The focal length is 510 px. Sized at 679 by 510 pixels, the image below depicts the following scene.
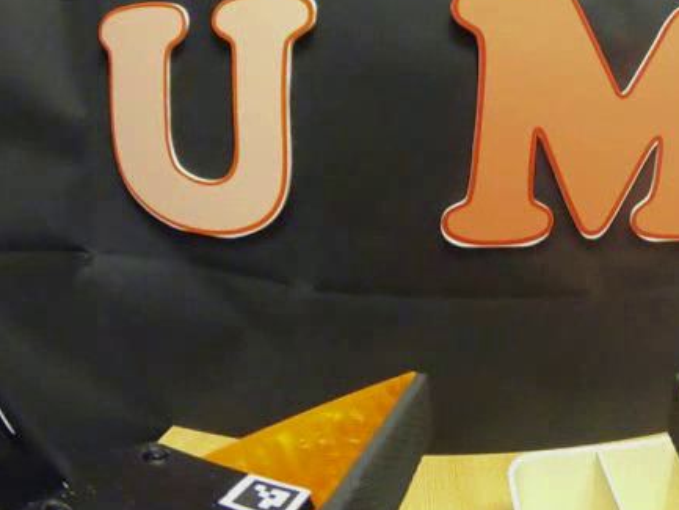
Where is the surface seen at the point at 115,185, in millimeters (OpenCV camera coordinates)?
(-321, -83, 648)

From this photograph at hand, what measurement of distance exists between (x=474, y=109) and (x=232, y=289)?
0.398 metres

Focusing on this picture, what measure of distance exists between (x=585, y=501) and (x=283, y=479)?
483 mm

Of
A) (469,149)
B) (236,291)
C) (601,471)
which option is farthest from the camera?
(236,291)

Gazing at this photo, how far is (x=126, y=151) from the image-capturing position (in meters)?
0.619

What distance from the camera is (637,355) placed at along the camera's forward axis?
1.852ft

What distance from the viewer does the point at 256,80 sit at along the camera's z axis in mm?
526

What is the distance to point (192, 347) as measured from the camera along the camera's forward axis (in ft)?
2.345

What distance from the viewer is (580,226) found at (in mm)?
501

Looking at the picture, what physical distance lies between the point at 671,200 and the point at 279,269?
47.6cm

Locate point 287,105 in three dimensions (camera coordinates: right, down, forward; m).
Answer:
(-0.063, -0.176, 0.527)

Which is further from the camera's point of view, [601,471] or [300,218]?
[300,218]

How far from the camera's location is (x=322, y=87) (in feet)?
1.678

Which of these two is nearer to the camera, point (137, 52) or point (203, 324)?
point (137, 52)

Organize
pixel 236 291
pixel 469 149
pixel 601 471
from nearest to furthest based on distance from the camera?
pixel 601 471, pixel 469 149, pixel 236 291

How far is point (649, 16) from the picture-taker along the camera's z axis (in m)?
0.402

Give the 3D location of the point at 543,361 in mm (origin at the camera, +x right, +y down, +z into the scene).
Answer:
(245, 163, 594)

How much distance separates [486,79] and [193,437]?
77.4cm

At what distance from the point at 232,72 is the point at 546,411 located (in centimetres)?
62.7

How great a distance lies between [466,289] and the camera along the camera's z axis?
0.571 meters

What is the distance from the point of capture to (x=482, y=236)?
0.530 m

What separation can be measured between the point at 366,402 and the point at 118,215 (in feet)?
2.057

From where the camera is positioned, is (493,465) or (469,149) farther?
(493,465)
